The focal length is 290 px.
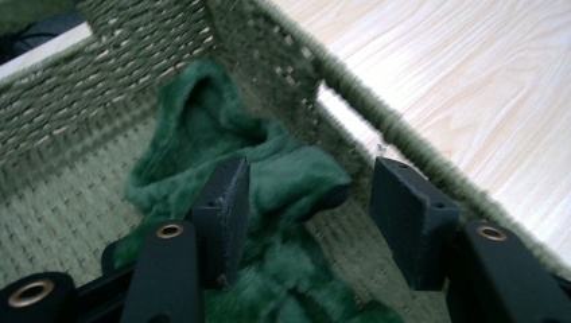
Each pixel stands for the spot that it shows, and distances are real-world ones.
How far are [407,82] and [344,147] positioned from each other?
142 millimetres

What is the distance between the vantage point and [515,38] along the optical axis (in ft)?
1.021

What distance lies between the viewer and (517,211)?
23.8cm

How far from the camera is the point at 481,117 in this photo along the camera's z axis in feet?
0.894

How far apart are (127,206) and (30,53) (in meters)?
0.209

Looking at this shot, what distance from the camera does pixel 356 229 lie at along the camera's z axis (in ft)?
0.737

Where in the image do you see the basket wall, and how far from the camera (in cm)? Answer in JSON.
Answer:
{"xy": [101, 61], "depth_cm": 23.4}

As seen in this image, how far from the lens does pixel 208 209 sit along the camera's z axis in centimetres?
7.0

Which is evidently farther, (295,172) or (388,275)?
(388,275)

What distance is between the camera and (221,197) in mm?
75

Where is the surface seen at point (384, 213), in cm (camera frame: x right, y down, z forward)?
(3.1, 1.6, 9.3)

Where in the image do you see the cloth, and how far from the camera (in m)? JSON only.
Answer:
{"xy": [204, 135], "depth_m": 0.227}

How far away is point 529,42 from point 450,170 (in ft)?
0.963

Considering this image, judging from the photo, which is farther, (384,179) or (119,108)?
(119,108)

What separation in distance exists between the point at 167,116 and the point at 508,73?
0.326 metres

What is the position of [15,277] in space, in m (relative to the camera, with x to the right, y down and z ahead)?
(-0.198, 0.085, 0.213)

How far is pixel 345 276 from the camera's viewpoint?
213mm

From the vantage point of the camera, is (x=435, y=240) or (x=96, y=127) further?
(x=96, y=127)

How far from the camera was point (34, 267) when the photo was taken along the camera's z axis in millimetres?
216
